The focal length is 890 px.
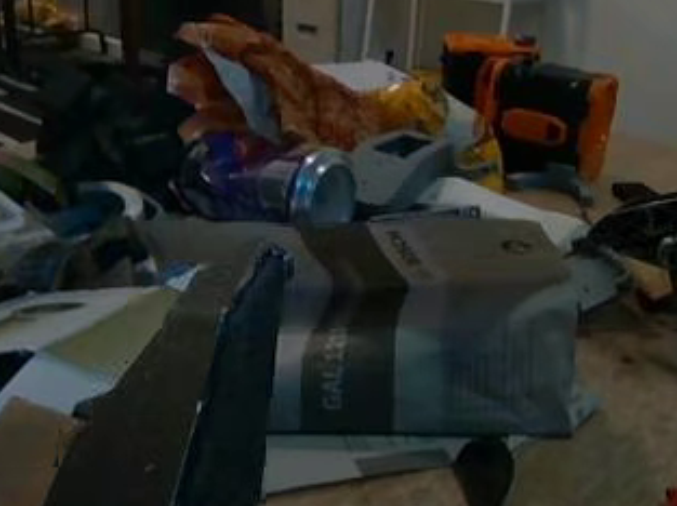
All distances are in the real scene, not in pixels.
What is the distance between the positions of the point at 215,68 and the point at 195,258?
172 millimetres

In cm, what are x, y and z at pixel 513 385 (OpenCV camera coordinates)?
(7.2, 5.3, 36.1)

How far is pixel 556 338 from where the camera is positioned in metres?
0.36

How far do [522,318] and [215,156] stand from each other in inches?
9.95

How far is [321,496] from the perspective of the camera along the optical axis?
0.33 metres

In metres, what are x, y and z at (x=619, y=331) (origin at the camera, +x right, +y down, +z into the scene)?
(0.144, 0.040, 0.444)

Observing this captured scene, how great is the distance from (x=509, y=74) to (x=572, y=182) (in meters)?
0.10

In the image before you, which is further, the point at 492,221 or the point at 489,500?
the point at 492,221

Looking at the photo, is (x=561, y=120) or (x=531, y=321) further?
(x=561, y=120)

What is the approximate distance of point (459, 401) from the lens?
36.0 centimetres

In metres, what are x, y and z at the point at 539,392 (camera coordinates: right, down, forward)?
(0.083, 0.056, 0.361)

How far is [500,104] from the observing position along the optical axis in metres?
0.67

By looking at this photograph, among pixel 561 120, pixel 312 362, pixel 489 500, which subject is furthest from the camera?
pixel 561 120

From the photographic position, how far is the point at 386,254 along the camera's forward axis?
408 mm

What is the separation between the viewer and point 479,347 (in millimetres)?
362

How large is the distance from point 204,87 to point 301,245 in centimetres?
20.4

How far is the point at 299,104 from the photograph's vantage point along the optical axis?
1.872ft

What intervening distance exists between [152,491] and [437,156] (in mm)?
537

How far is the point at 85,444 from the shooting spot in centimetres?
7.6

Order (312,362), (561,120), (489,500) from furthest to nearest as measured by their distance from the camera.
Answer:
(561,120) → (312,362) → (489,500)

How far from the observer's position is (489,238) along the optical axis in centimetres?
39.8
